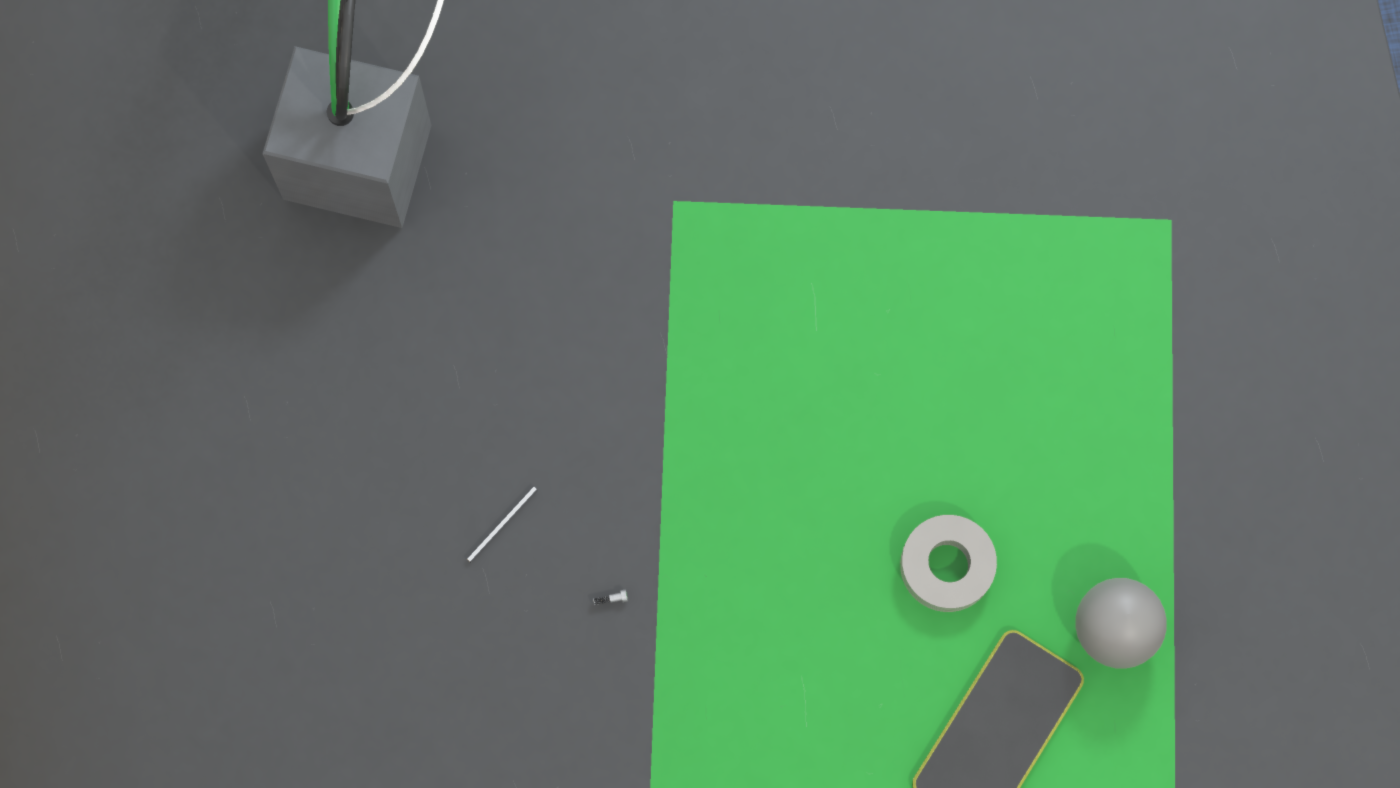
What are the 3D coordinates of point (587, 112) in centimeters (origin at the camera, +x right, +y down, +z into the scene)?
(-8.8, -22.1, 209.2)

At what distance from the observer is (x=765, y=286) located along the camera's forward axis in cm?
206.1

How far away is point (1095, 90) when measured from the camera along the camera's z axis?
2103 millimetres

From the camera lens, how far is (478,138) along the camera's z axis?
208.6 centimetres

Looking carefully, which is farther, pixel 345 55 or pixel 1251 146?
pixel 1251 146

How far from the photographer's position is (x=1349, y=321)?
6.762 feet

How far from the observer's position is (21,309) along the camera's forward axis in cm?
204.9

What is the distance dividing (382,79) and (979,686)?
0.631 metres

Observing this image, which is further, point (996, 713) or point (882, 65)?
point (882, 65)

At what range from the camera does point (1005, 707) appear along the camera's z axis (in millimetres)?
1978

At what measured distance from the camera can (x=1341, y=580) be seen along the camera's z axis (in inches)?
79.26

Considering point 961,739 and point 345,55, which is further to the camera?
point 961,739

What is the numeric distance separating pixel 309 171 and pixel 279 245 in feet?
0.346

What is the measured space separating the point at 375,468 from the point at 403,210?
201mm

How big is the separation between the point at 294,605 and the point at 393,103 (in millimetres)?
382

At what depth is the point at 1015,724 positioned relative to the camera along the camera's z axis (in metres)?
1.975

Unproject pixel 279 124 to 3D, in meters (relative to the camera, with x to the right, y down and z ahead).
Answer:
(-0.310, -0.199, 1.966)
